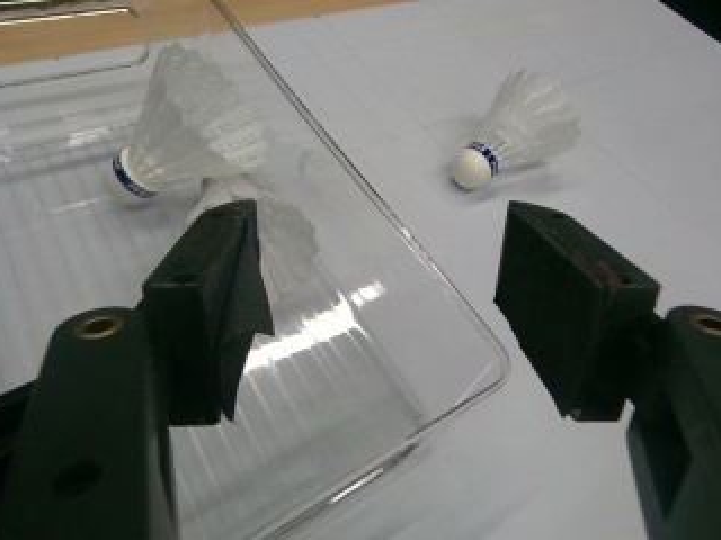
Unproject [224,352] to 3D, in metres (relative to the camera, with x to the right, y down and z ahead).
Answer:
(-0.024, 0.015, 0.086)

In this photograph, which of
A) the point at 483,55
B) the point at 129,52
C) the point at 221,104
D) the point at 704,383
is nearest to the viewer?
the point at 704,383

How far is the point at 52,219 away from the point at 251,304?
20.2 centimetres

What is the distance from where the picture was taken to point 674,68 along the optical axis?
46.8 centimetres

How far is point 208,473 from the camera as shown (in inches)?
7.56

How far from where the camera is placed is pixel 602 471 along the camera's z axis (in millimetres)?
222

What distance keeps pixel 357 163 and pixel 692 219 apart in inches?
9.38

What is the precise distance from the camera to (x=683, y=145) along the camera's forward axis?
15.51 inches

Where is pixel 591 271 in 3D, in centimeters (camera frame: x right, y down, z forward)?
(3.9, 0.0, 8.3)

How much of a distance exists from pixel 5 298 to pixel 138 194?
0.075 metres

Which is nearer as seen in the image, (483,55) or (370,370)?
(370,370)

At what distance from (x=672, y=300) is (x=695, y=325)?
25.7 centimetres

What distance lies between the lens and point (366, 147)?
1.061 ft

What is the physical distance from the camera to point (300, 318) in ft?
0.789

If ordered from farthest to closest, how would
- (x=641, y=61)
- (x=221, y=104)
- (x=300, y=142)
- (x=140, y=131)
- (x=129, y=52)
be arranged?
1. (x=641, y=61)
2. (x=129, y=52)
3. (x=300, y=142)
4. (x=221, y=104)
5. (x=140, y=131)

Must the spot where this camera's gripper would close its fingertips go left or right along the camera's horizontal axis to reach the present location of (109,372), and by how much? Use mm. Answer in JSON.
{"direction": "left", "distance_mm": 38}

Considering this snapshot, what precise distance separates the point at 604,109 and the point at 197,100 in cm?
33.0

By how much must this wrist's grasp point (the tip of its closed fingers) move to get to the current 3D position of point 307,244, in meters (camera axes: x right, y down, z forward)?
(-0.029, -0.008, 0.120)

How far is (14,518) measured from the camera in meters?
0.046

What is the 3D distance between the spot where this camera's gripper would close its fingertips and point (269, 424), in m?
0.130

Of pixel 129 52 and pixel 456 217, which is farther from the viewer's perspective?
pixel 129 52

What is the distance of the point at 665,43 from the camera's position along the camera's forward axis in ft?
1.621

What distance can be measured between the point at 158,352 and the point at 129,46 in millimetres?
342

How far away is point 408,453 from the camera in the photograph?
0.656ft

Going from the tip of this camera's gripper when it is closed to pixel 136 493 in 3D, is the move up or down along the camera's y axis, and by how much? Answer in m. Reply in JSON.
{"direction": "down", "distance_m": 0.027}

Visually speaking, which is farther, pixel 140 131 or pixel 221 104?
pixel 221 104

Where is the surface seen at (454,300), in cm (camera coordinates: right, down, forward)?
(3.2, 1.1, 17.1)
